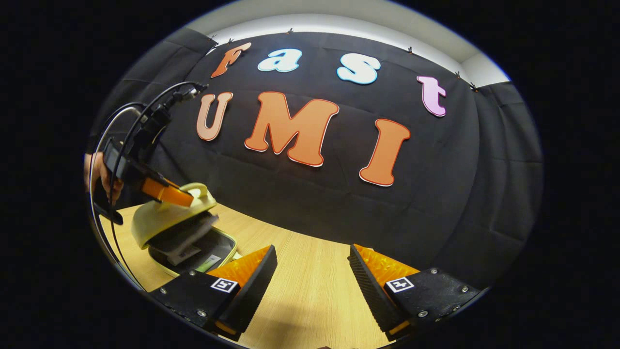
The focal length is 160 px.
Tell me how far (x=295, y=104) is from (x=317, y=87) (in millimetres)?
123

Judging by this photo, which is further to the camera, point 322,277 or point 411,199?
point 411,199

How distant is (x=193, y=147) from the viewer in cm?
66.5

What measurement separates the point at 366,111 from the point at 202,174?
830mm

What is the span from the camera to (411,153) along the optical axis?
1.702 feet

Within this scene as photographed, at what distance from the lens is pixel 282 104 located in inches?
20.99

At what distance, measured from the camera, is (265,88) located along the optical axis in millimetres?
526

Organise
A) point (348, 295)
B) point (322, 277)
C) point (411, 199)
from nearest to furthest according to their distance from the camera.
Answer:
point (348, 295), point (322, 277), point (411, 199)

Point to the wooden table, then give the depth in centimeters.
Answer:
(300, 295), 35.8 centimeters

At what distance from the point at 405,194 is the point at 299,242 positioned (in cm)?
50.3

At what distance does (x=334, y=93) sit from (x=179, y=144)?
0.878m

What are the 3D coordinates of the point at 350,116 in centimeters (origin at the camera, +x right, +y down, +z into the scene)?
(15.7, -30.5, 51.5)

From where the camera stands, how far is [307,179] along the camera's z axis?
1.999 ft

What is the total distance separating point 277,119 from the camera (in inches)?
21.75

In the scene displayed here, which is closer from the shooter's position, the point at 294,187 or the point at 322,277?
the point at 322,277

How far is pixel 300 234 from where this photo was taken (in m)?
0.718

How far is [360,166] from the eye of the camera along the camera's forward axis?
0.564 metres

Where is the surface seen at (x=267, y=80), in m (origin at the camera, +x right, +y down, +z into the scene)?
(-0.174, -0.528, 0.515)
